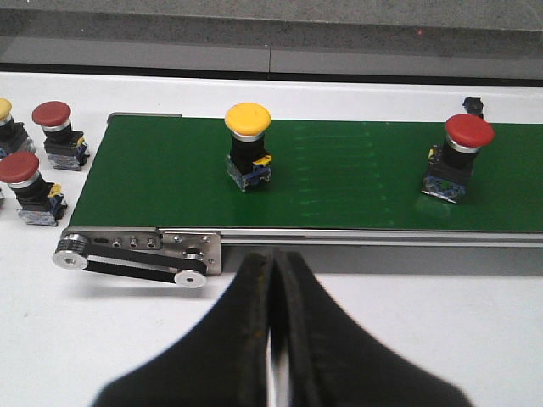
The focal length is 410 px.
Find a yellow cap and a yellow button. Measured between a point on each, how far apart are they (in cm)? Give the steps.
Yellow cap: at (4, 103), depth ≈ 44.1 cm
Yellow button: at (248, 119), depth ≈ 33.8 cm
Difference in the image plane ≈ 26.4 cm
Depth difference = 44.1 - 33.8 = 10.3 cm
Straight-line distance = sqrt(difference in the image plane^2 + depth difference^2) = sqrt(26.4^2 + 10.3^2) = 28.3 cm
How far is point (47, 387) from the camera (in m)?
0.33
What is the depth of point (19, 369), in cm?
33.4
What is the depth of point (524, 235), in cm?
36.2
